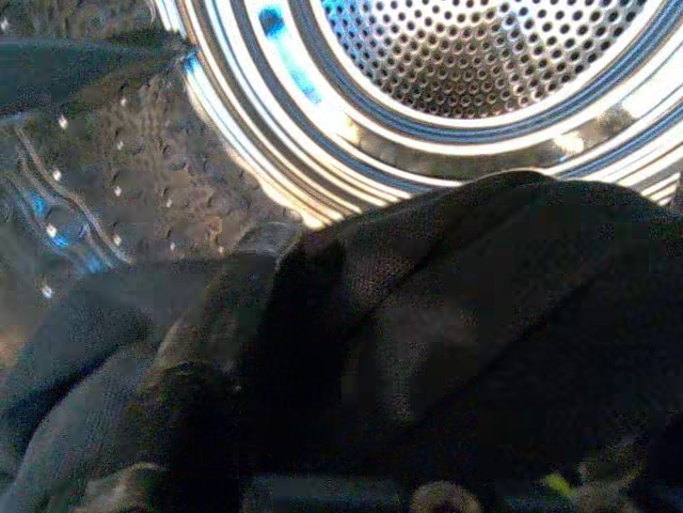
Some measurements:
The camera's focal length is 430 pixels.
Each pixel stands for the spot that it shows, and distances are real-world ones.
The straight-line distance between point (220, 150) and point (122, 149) is 96 mm.
From the lens, point (122, 149) is about 390 mm away.
The extra depth of point (314, 150) over point (473, 336) is 405 mm.
The distance between the lens and point (376, 133) is 479 mm.
The picture puts point (444, 21) at a depth of 422 mm.
In this photo, of point (329, 280) and point (220, 150), the more distant one is point (220, 150).
Going straight from point (444, 21) to point (376, 133) covers 126 mm.
